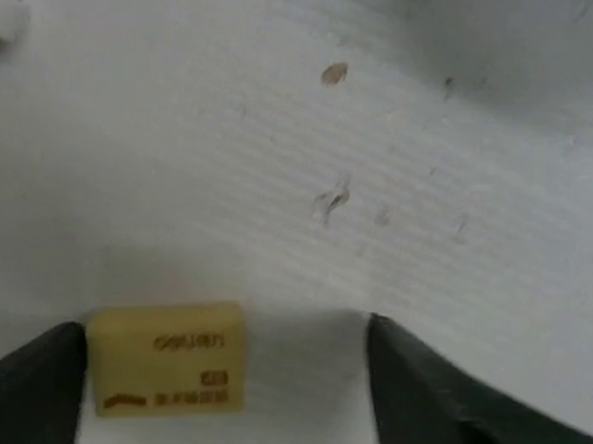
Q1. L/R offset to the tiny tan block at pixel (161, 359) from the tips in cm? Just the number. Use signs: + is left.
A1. 1.3

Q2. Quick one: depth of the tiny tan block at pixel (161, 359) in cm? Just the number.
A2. 14.2

